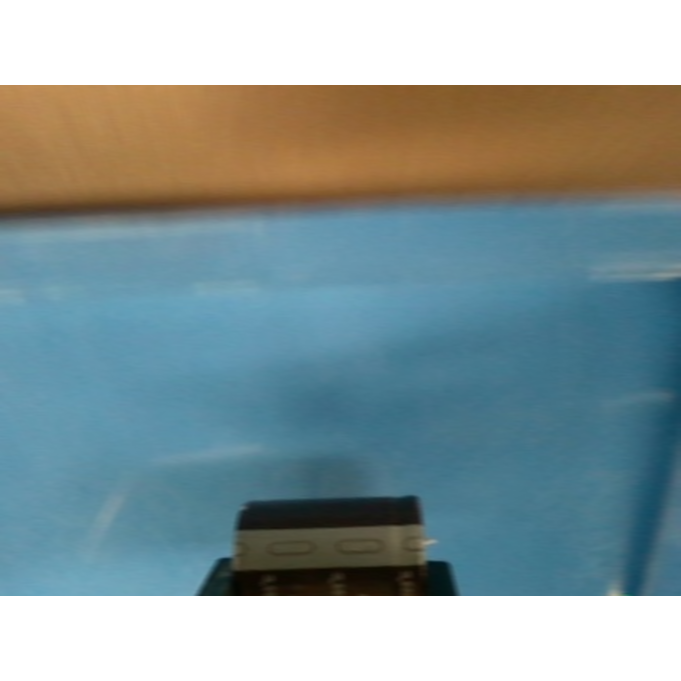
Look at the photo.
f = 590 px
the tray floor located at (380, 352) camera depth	17 centimeters
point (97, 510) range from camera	19 centimeters
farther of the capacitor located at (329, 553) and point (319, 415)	point (319, 415)
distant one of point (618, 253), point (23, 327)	point (23, 327)
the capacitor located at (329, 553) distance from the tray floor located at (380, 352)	6 centimeters
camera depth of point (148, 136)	15 centimeters
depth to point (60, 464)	18 centimeters
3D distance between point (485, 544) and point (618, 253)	11 centimeters
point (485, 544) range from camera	19 centimeters
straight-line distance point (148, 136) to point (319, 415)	9 centimeters
